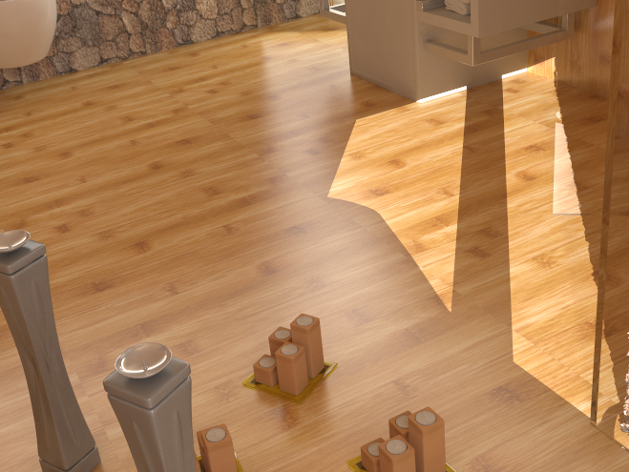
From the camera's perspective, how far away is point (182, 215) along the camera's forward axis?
95.6 inches

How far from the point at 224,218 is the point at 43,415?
3.33 feet

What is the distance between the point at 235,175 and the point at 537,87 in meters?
1.20

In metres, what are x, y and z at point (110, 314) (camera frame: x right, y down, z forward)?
(-0.49, 0.19, 2.00)

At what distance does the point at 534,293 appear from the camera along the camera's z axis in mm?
1924

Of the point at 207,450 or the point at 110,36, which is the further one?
the point at 110,36

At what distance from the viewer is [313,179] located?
2.56m

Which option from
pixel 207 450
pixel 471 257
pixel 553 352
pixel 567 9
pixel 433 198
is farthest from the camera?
pixel 433 198

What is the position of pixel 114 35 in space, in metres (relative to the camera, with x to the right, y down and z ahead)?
(-0.93, -0.93, 3.86)

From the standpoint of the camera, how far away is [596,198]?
2.14 metres

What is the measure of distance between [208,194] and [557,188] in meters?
1.01

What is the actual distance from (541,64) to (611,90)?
2017mm

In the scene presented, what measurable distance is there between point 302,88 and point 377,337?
1.72 meters

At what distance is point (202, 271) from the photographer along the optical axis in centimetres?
214

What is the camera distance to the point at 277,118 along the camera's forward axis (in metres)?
3.06

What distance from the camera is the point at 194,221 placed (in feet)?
7.84

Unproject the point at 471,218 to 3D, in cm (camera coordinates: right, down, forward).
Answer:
(41, -5, 226)

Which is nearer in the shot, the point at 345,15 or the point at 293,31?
the point at 345,15

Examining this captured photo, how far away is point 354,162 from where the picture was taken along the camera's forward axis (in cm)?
265

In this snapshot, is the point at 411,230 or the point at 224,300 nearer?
the point at 224,300

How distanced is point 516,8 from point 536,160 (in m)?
0.52

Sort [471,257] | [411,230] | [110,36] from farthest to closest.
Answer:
[110,36], [411,230], [471,257]

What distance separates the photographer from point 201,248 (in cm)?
225
